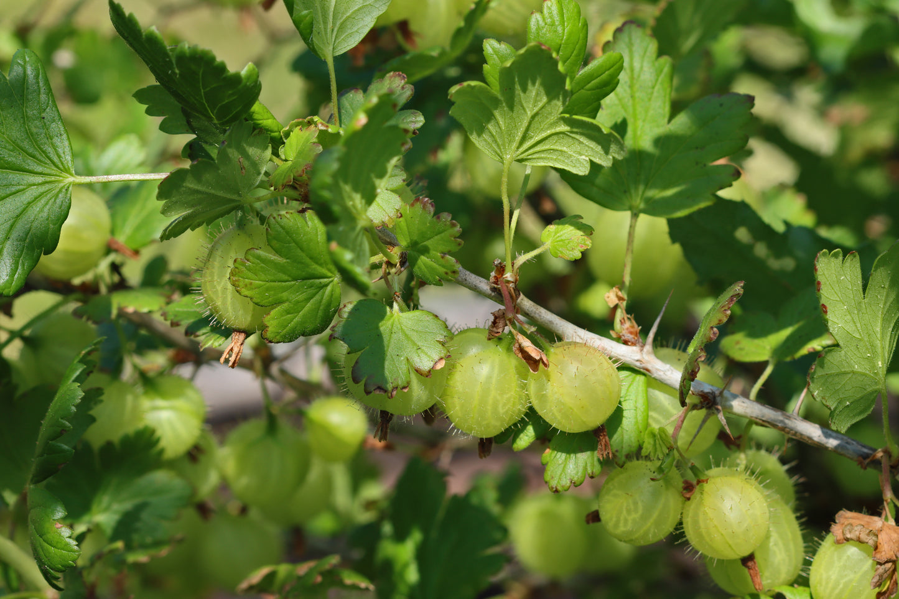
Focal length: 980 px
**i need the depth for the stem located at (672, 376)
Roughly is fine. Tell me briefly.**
Roughly 15 cm from the viewpoint.

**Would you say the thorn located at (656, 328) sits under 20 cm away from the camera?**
yes

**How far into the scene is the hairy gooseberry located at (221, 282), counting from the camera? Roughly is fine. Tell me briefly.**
Roughly 14 cm from the viewpoint.

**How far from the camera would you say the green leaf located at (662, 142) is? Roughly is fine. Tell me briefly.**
Maybe 16 cm.

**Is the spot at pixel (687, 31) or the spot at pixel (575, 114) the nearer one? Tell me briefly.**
The spot at pixel (575, 114) is in front.

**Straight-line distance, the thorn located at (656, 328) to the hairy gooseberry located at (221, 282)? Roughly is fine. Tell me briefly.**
It's about 6 cm.

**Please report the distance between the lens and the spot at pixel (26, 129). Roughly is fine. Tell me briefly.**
About 15 cm from the camera.

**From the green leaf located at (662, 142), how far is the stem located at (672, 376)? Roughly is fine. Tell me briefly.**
Straight line: 4 cm.

